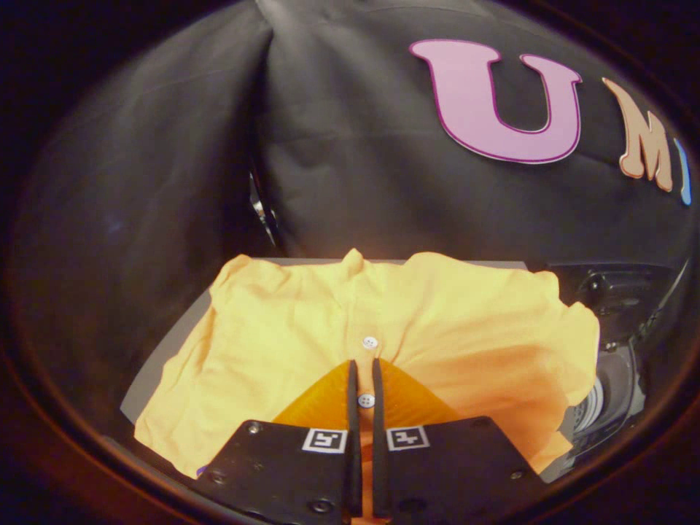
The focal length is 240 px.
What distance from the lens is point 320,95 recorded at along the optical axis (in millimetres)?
375

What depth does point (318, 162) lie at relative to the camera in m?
0.491

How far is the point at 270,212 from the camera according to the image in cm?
59.8

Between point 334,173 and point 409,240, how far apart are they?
257 millimetres

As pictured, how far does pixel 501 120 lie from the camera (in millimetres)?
300

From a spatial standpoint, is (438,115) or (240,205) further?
(240,205)

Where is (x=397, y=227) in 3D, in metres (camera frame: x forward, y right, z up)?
(0.556, 0.111, 0.097)

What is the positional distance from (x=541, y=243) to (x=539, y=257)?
0.051m

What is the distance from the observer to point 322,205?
0.565 m

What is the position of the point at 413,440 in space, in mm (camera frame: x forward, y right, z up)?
(56, 20, -69)

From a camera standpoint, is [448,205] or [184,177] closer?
[184,177]

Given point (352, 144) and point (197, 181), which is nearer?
point (197, 181)

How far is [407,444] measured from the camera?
5.5cm

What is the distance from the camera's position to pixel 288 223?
628 millimetres

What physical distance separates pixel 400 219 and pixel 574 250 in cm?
48.2

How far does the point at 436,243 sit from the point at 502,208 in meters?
0.189

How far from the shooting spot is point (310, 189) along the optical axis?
543 millimetres
